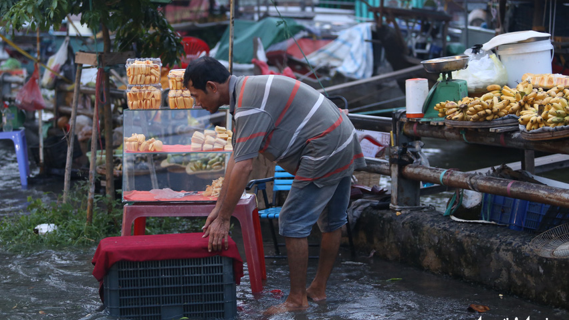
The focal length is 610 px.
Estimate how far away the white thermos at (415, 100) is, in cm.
516.0
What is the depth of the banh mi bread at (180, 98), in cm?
500.4
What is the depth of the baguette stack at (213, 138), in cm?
494.1
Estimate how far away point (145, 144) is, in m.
4.891
